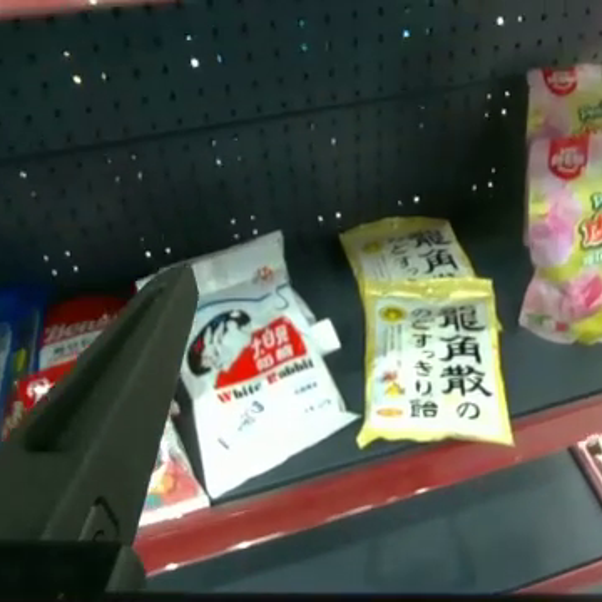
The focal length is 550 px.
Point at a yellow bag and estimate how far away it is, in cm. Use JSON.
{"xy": [432, 365], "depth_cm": 50.8}
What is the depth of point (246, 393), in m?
0.48
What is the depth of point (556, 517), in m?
0.84
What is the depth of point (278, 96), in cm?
52.1
